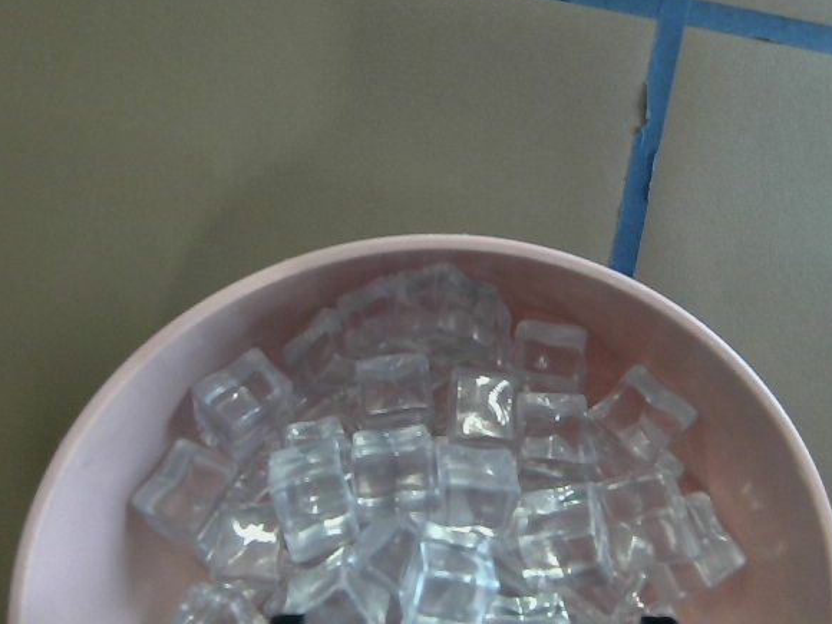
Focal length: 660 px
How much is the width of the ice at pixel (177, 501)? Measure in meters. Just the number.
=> 0.021
